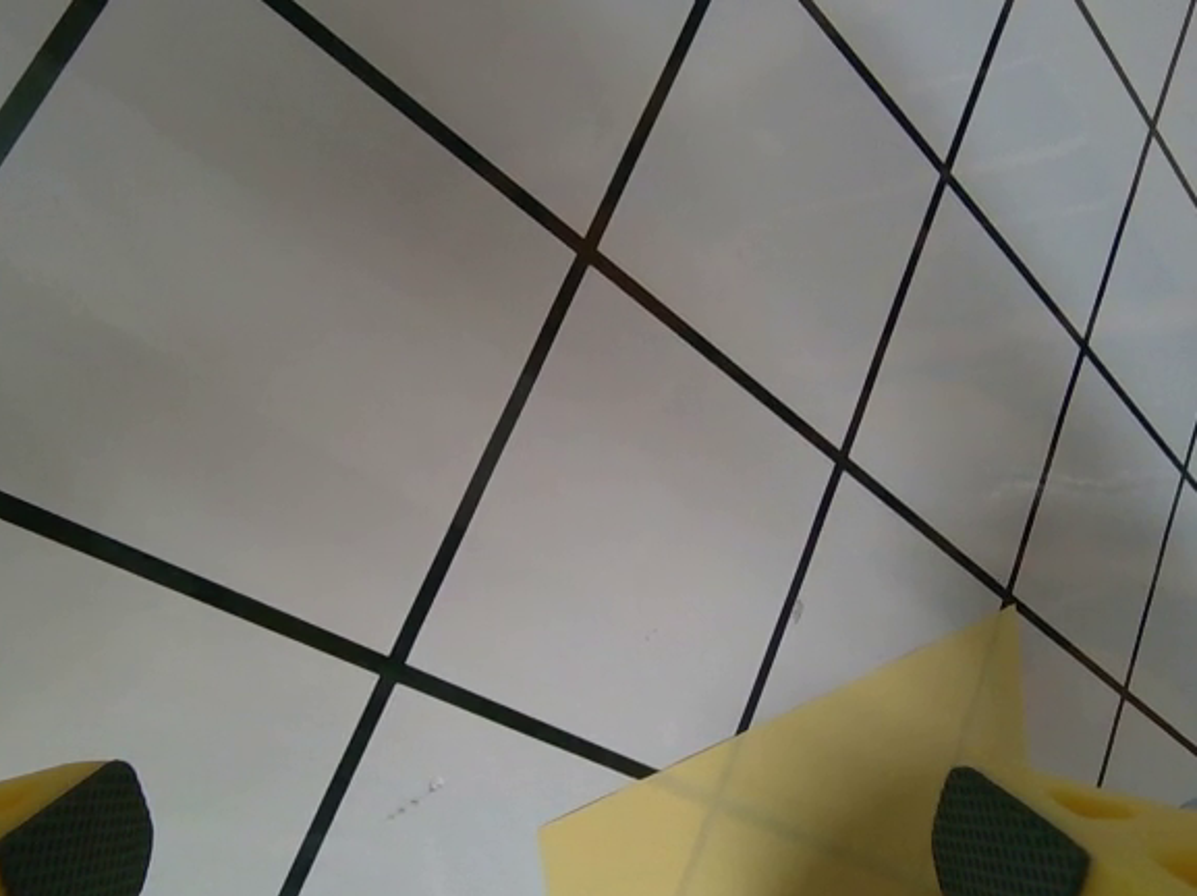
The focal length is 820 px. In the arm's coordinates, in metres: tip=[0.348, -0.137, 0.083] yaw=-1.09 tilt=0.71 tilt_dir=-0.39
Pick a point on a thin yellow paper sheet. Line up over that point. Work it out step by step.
Thin yellow paper sheet: pixel (770, 855)
Going straight down, the gripper lands at: (323, 671)
Error right in the picture: about 0.125 m
Error up in the picture: about -0.066 m
Picture right, in the arm's axes = (cos(yaw), sin(yaw)) = (cos(-1.09), sin(-1.09)) = (0.462, -0.887)
Picture up, in the arm's axes = (-sin(yaw), cos(yaw)) = (0.887, 0.462)
Move = error right * picture right + error up * picture up = 0.125 * (0.462, -0.887) + (-0.066) * (0.887, 0.462) = (-0.001, -0.141) m
Goal = tip + move = (0.348, -0.137) + (-0.001, -0.141) = (0.347, -0.278) m
Length of the move = sqrt((-0.001)^2 + (-0.141)^2) = 0.141 m
Lined up before moving (within 0.02 m)? 0.141 >= 0.02, so no
